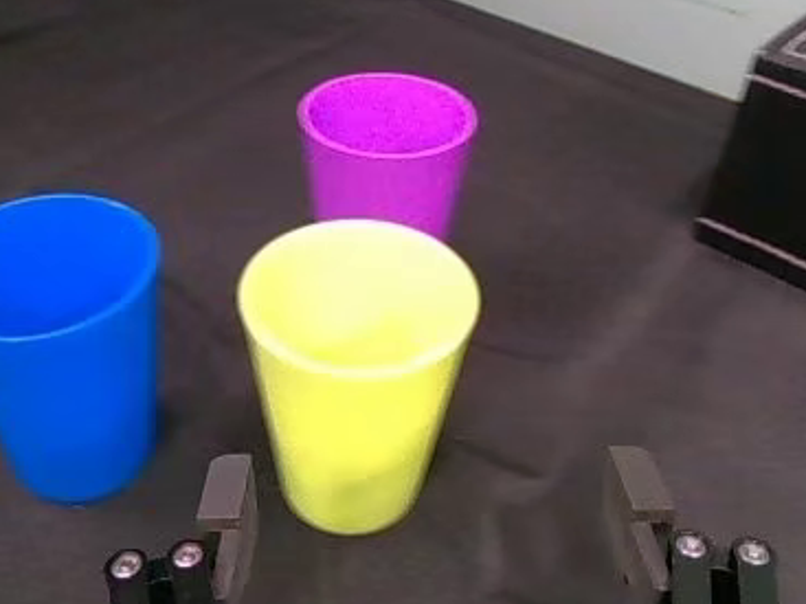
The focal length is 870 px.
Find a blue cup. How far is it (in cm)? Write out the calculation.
Pixel: (38, 291)
Edge pixels: (31, 490), (39, 196)
Apparent size = √((39 − 31)² + (490 − 196)²) = 294 px
Actual size ≈ 9.1 cm
Depth = focal length × actual size / apparent size = 870 × 9.1 / 294 = 26.9 cm
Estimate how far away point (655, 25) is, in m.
0.805
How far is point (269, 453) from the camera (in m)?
0.292
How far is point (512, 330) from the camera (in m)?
0.347
